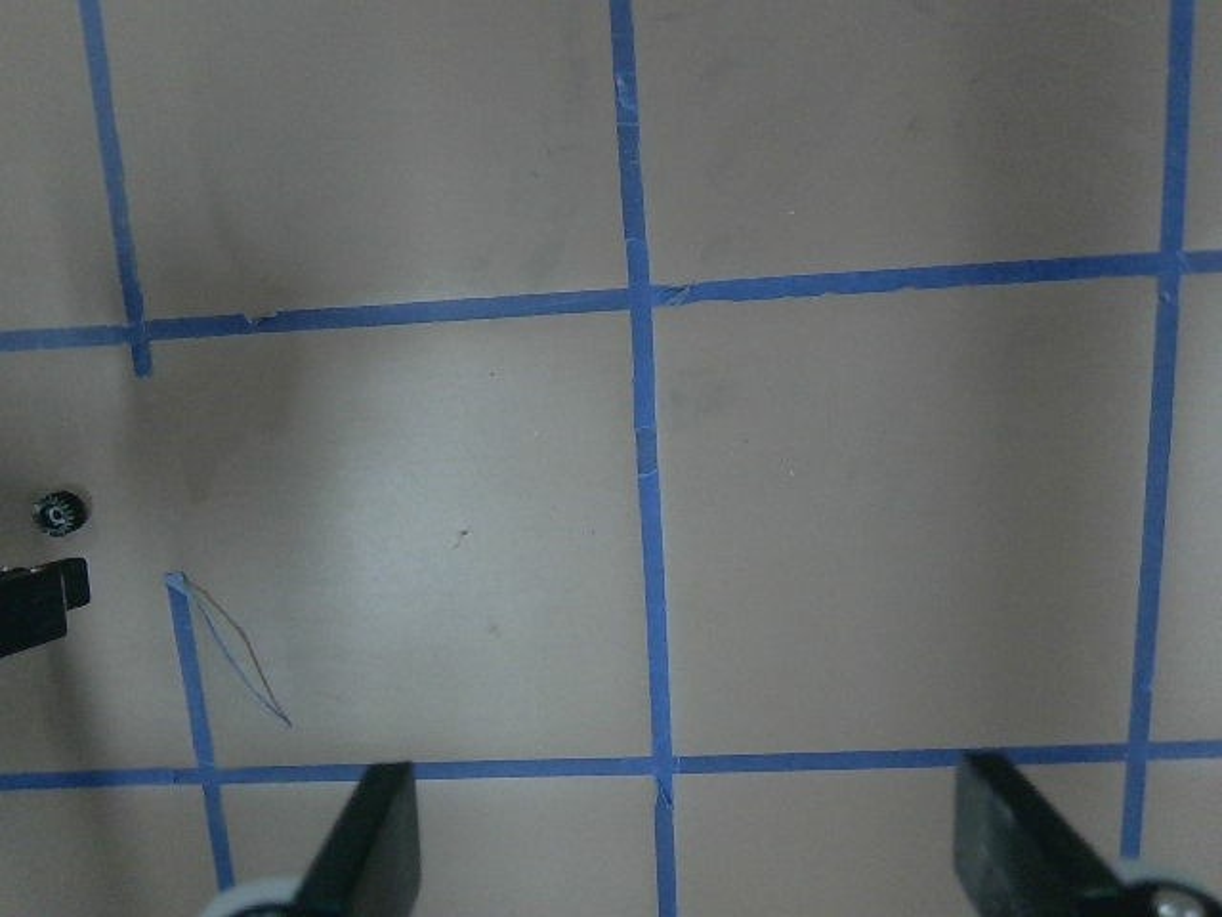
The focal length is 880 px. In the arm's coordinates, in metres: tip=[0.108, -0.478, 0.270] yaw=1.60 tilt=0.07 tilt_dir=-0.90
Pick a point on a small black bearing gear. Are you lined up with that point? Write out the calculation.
Small black bearing gear: pixel (62, 511)
Where the gripper would land: (675, 499)
Gap right in the picture ≈ -0.309 m
Gap up in the picture ≈ -0.002 m
Picture right, in the arm's axes = (cos(yaw), sin(yaw)) = (cos(1.60), sin(1.60)) = (-0.029, 1.000)
Picture up, in the arm's axes = (-sin(yaw), cos(yaw)) = (-1.000, -0.029)
Move = gap right · picture right + gap up · picture up = -0.309 · (-0.029, 1.000) + (-0.002) · (-1.000, -0.029) = (0.011, -0.309) m
Goal = tip + move = (0.108, -0.478) + (0.011, -0.309) = (0.119, -0.787) m
Length of the move = √(0.011² + (-0.309)²) = 0.309 m
Lined up (within 0.02 m)? 0.309 ≥ 0.02, so no
